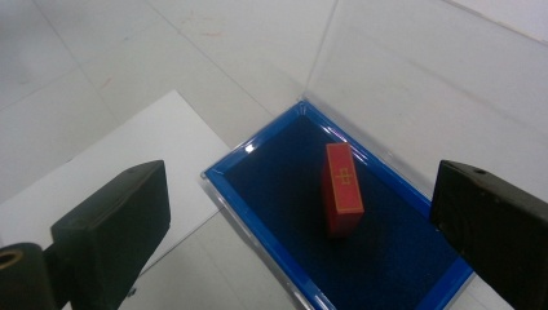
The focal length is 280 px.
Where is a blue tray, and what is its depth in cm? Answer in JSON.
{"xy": [393, 268], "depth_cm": 13.5}
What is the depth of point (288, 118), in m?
0.18
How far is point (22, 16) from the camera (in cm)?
30.3
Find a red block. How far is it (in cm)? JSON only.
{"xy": [343, 204], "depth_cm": 10.8}
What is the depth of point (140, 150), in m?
0.20
